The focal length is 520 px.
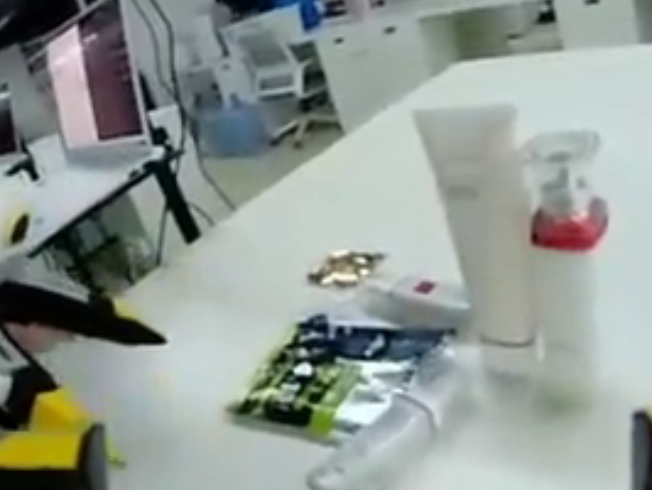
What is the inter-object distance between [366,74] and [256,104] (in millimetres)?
1017

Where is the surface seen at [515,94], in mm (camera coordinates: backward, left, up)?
(-854, -341, 269)

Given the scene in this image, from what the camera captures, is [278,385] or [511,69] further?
[511,69]

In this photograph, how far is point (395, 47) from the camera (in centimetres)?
272.5

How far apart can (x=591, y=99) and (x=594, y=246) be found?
1.995ft

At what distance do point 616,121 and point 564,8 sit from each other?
5.921 feet

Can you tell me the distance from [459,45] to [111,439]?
2994 millimetres

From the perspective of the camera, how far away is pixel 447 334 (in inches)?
15.12

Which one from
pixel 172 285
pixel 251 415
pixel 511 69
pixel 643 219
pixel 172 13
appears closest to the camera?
pixel 251 415

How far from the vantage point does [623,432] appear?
0.250 metres

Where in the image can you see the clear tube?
[386,437]

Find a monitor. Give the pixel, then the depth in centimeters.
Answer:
[99, 74], 71.4 centimeters

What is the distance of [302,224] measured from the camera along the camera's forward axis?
0.663 m

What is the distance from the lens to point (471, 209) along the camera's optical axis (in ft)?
0.903

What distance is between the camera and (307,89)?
3504 millimetres

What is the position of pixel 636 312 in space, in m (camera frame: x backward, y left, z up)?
(-0.324, -0.223, -0.054)

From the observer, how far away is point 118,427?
41.1cm

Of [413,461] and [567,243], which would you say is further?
[413,461]

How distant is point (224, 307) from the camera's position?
539 mm

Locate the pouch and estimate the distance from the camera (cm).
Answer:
[329, 373], 39.1 cm
